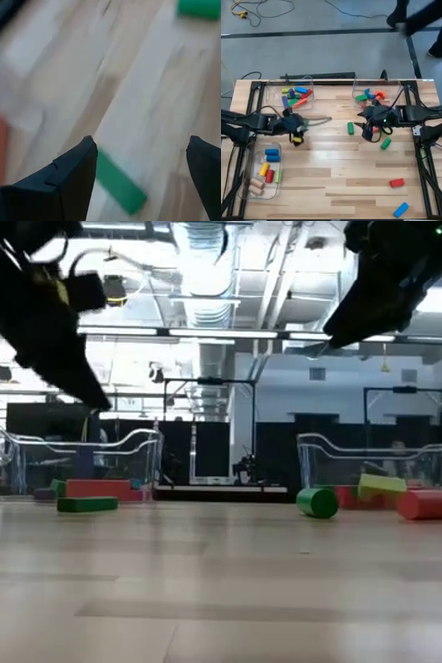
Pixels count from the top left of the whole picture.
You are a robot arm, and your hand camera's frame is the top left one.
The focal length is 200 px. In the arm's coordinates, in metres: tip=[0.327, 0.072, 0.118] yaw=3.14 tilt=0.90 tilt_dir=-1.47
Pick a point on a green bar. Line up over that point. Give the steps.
Green bar: at (119, 184)
Where the gripper would land: (147, 185)
Offset right in the picture: about -0.025 m
Offset up in the picture: about -0.001 m
Picture right, in the arm's axes = (cos(yaw), sin(yaw)) = (cos(3.14), sin(3.14)) = (-1.000, 0.002)
Picture up, in the arm's axes = (-sin(yaw), cos(yaw)) = (-0.002, -1.000)
Move = offset right * picture right + offset up * picture up = -0.025 * (-1.000, 0.002) + (-0.001) * (-0.002, -1.000) = (0.025, 0.001) m
New position = tip + move = (0.327, 0.072) + (0.025, 0.001) = (0.352, 0.073) m
Distance to move = sqrt(0.025^2 + 0.001^2) = 0.025 m
Already lined up (within 0.02 m)? 0.025 >= 0.02, so no
